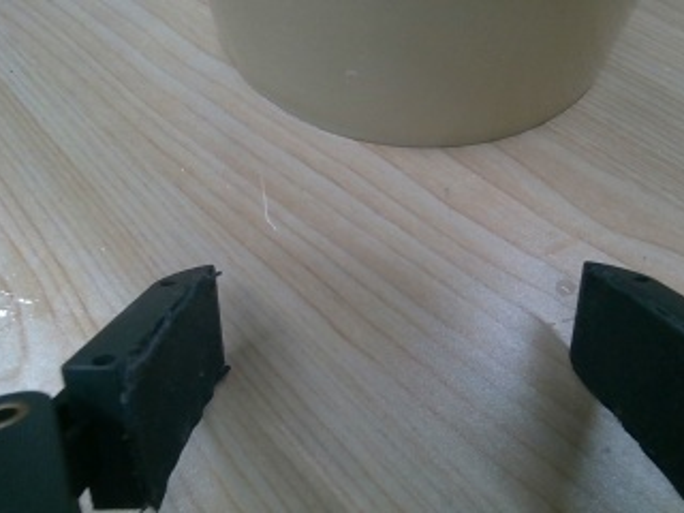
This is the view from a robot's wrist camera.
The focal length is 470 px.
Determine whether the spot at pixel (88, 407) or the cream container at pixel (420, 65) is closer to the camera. the spot at pixel (88, 407)
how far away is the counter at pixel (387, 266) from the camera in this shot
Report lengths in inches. 4.4 inches
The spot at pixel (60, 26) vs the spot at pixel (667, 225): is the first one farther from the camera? yes
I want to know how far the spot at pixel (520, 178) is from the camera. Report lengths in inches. 4.9 inches
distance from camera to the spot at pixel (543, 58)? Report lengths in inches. 4.4 inches
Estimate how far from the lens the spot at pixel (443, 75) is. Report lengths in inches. 4.4 inches
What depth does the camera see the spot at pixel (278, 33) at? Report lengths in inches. 4.7 inches
